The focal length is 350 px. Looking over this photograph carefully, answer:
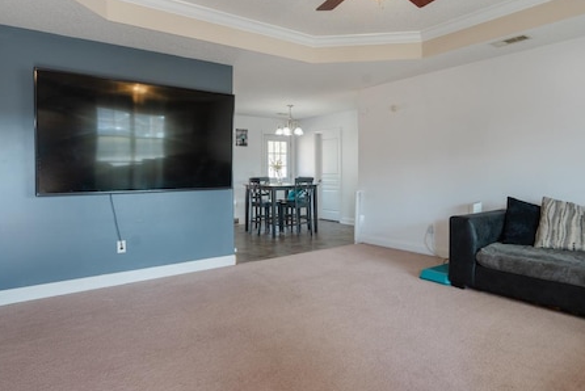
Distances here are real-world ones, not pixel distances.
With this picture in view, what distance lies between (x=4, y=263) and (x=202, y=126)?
2.24m

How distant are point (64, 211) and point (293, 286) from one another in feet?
7.62

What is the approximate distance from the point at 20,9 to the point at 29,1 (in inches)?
8.2

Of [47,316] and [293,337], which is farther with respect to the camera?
[47,316]

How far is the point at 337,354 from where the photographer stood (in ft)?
7.35

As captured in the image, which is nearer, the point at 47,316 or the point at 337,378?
the point at 337,378

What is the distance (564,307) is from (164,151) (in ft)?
13.1

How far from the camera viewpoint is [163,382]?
201cm

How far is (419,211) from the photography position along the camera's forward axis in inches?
196

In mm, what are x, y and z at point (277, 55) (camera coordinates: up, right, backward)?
(1618, -169, -4001)

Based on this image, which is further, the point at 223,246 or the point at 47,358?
the point at 223,246

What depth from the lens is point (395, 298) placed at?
10.6ft

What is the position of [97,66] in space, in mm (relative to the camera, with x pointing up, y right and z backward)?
(1314, -1962, -3561)

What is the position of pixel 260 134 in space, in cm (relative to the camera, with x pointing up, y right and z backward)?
(152, -78, -867)

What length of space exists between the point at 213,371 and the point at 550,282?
2.68 meters

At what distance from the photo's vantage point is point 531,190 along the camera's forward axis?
383cm

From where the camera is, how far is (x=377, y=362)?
215 cm

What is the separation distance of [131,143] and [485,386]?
3.59 meters

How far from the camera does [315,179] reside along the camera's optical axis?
8.72 metres

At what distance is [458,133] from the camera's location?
14.7 ft

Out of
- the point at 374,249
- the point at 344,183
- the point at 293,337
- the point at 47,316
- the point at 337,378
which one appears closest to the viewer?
the point at 337,378

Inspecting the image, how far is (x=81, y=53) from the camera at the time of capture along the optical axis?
3.48 metres

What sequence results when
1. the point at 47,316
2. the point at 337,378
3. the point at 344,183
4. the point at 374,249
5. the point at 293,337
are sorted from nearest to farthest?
the point at 337,378 < the point at 293,337 < the point at 47,316 < the point at 374,249 < the point at 344,183
